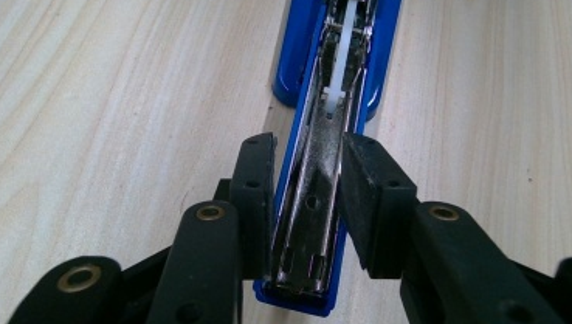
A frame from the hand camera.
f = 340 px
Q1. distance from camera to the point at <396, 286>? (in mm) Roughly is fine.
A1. 134 millimeters

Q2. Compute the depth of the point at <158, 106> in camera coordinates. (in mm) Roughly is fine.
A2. 149 millimeters

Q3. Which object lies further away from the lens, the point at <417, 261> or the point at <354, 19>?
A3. The point at <354, 19>

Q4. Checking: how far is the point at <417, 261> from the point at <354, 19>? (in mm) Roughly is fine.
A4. 93 millimeters

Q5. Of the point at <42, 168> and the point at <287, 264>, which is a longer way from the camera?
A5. The point at <42, 168>

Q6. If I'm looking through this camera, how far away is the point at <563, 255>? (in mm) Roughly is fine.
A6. 147 millimeters

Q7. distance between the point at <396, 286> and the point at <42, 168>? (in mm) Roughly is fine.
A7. 151 millimeters

